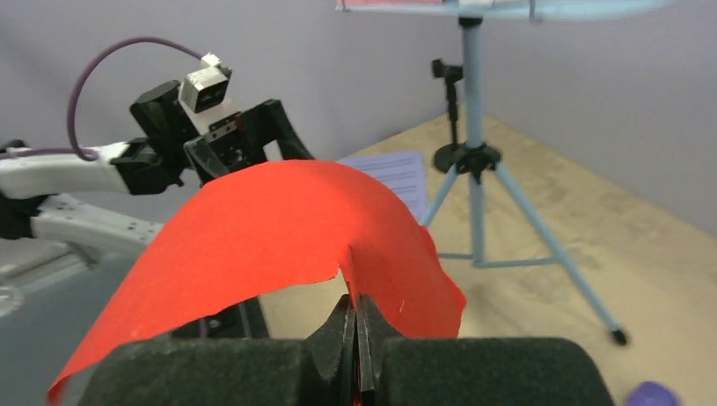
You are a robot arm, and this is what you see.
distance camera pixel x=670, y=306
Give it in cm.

53.5 centimeters

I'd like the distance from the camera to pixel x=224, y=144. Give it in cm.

46.1 centimeters

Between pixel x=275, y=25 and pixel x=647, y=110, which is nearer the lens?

Pixel x=647, y=110

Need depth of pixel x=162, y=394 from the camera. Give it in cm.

3.1 centimeters

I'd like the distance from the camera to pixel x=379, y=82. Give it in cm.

97.7 centimeters

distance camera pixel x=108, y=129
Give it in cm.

79.3 centimeters

